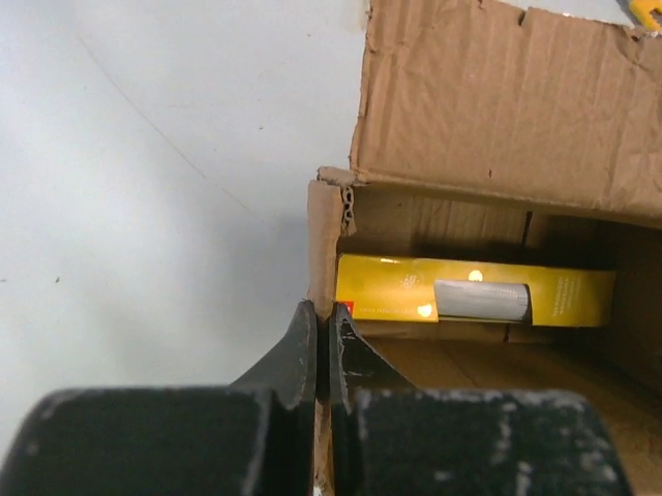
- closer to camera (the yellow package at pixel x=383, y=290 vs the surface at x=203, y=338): The yellow package at pixel x=383, y=290.
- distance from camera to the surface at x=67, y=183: 12.8 inches.
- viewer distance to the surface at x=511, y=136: 4.7 inches.
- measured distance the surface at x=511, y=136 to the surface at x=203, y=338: 10.3 inches.
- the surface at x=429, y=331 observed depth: 10.4 inches.
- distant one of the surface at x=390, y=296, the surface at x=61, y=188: The surface at x=61, y=188.
